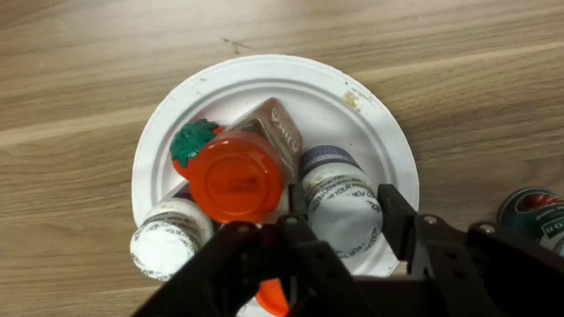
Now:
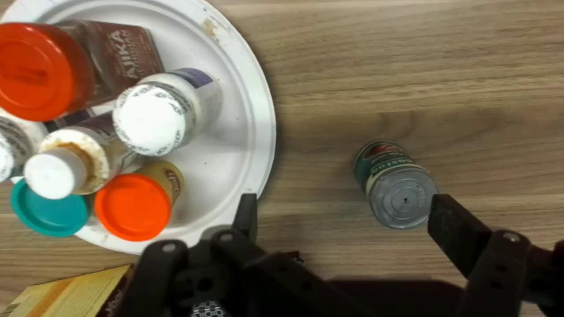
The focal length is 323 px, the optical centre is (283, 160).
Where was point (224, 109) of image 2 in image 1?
hidden
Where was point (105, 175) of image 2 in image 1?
hidden
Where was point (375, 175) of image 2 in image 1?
[553, 236]
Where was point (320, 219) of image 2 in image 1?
hidden
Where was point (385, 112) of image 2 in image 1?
[533, 159]
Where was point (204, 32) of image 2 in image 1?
[343, 103]
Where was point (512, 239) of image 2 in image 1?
on the gripper
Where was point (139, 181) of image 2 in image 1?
hidden
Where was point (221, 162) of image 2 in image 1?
hidden
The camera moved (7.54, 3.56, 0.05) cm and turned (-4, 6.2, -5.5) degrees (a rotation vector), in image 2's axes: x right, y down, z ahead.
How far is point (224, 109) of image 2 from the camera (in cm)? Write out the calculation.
In image 1: hidden, so can't triangulate
Estimated depth ≈ 25.3 cm
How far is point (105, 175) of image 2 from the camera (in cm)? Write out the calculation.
In image 1: hidden, so can't triangulate
Estimated depth ≈ 19.4 cm
